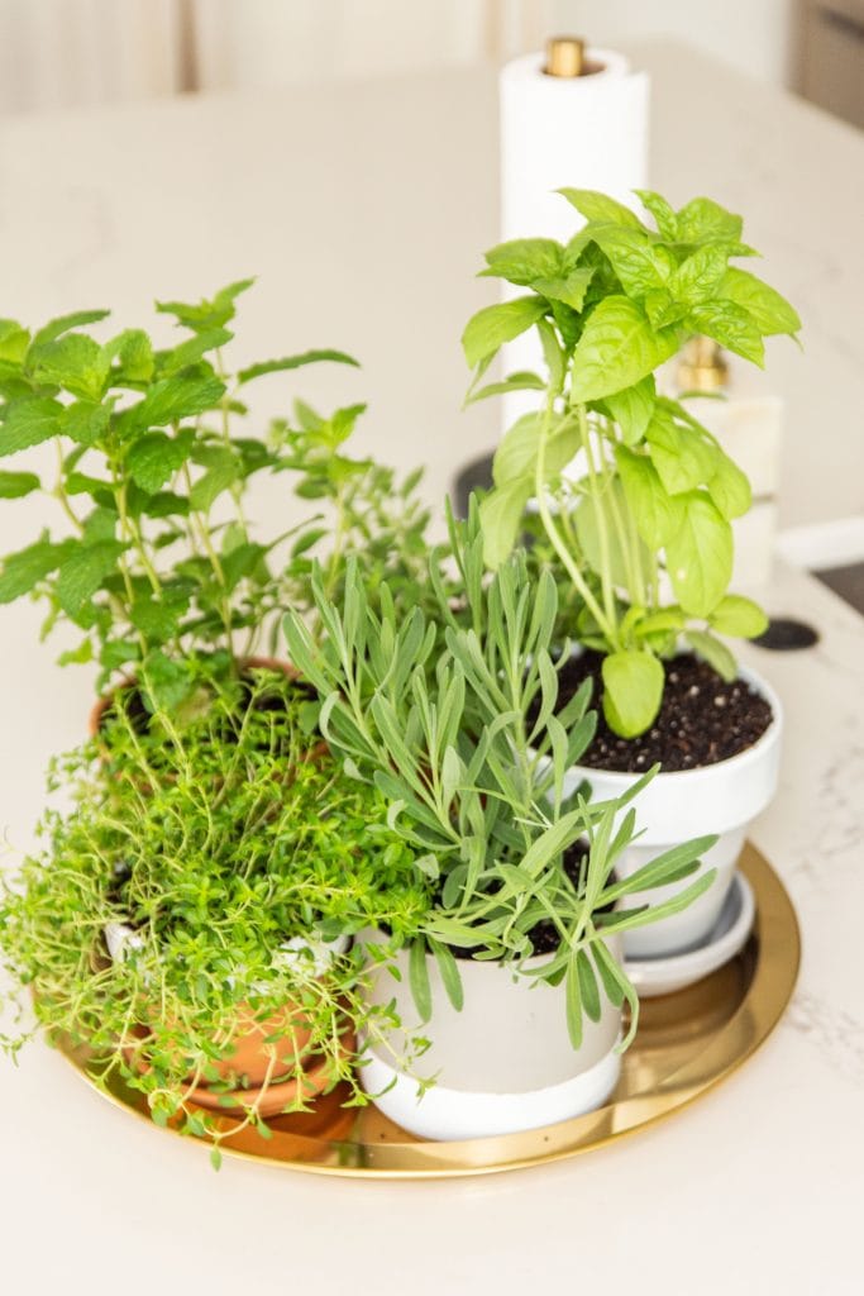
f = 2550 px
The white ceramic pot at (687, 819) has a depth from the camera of 1.24 m.
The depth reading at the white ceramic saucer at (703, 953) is 1.30 m.
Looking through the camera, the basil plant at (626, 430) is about 1.16 m away.
